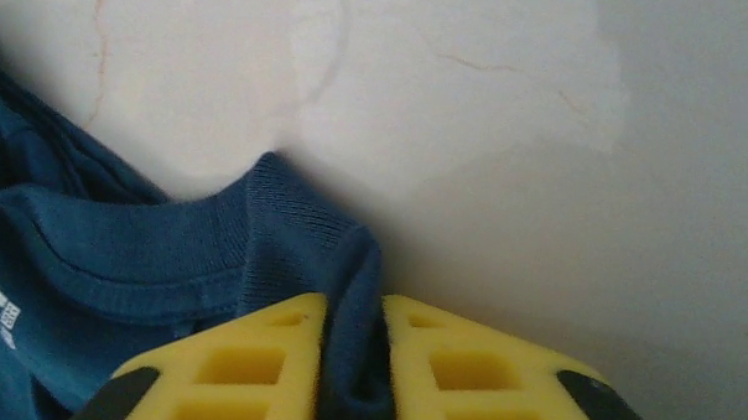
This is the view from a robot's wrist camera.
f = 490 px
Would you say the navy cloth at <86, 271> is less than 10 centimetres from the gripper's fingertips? Yes.
